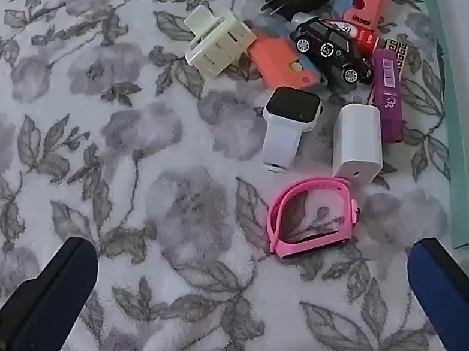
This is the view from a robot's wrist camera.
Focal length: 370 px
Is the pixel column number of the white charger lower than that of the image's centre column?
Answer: no
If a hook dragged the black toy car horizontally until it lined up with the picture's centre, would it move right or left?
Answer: left
